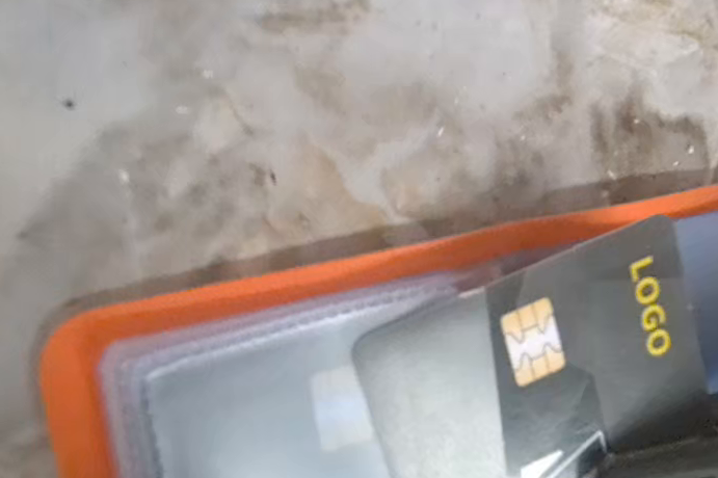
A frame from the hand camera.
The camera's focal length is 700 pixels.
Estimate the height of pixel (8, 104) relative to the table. Its height is 0.0 cm.
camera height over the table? It's 9.7 cm up.
